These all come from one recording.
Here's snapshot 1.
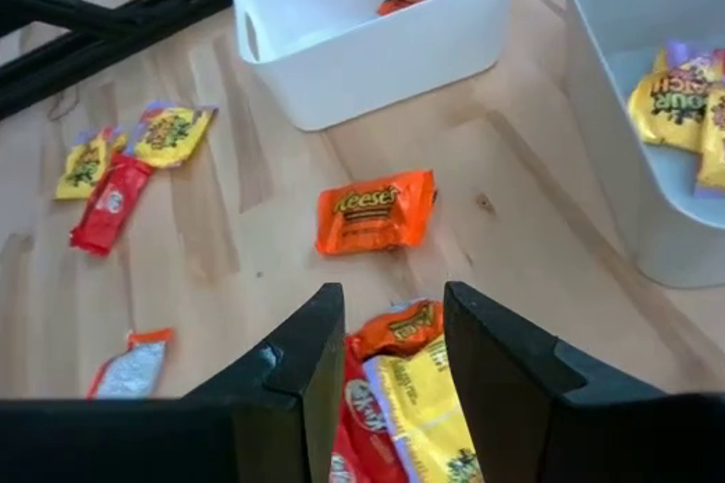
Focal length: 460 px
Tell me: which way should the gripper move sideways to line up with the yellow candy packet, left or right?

Left.

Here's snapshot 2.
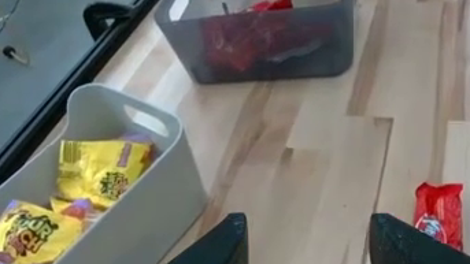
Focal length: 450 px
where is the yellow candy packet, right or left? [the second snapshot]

Left.

